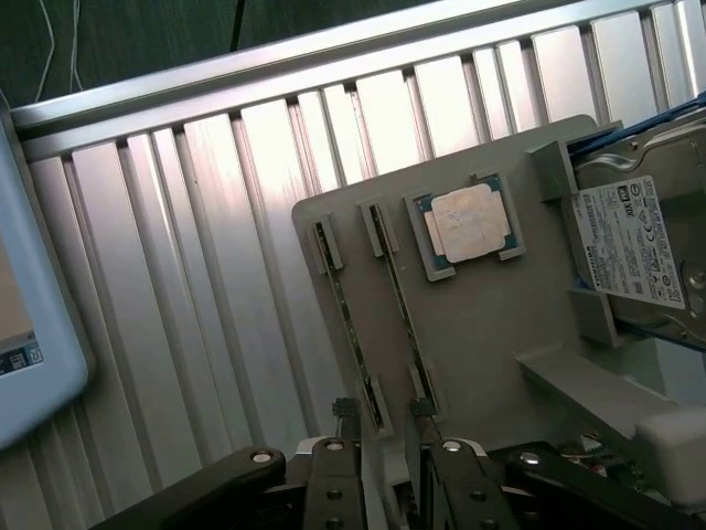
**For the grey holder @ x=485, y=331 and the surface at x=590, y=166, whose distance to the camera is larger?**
The grey holder @ x=485, y=331 is deeper.

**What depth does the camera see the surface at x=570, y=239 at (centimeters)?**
It's 27.6 centimeters away.

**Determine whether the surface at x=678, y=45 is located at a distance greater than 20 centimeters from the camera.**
yes

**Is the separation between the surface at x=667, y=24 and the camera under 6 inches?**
no

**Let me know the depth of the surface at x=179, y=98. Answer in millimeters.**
292 millimeters.

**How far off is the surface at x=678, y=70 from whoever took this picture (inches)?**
Roughly 11.2 inches.

